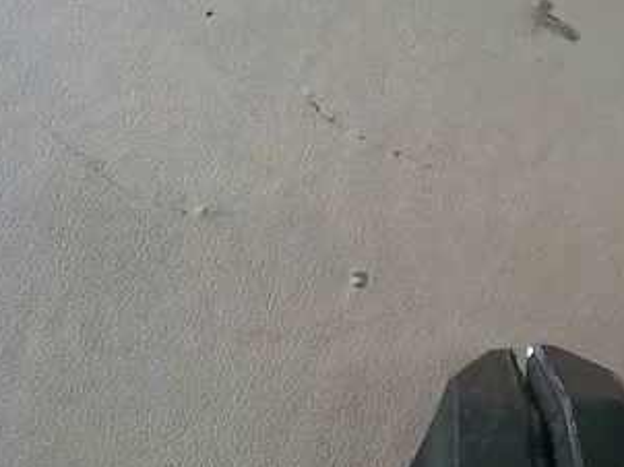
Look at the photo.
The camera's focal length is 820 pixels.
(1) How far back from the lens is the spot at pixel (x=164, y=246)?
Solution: ~12.4 centimeters
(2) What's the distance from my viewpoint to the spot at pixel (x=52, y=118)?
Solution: ~12.0 centimeters
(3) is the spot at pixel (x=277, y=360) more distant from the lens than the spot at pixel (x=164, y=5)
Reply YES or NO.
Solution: NO
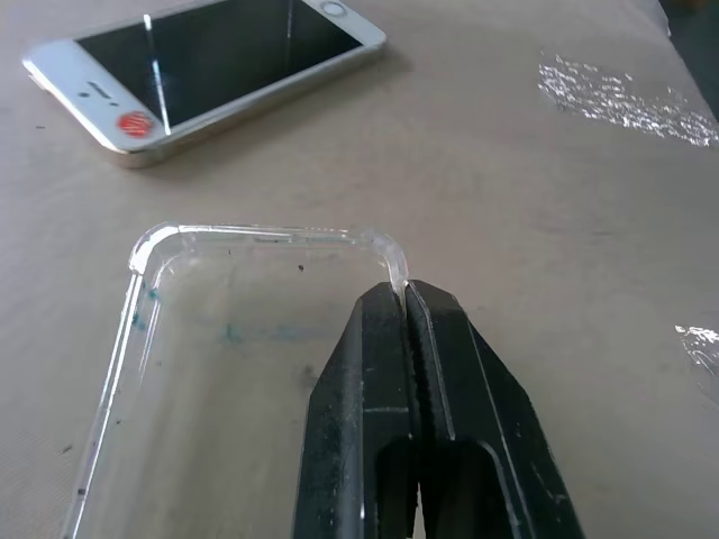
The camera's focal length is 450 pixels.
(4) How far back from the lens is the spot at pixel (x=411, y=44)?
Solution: ~20.1 centimeters
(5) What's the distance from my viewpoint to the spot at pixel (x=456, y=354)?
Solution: ~6.7 centimeters
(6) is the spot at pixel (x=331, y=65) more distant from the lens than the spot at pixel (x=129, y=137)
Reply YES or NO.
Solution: YES
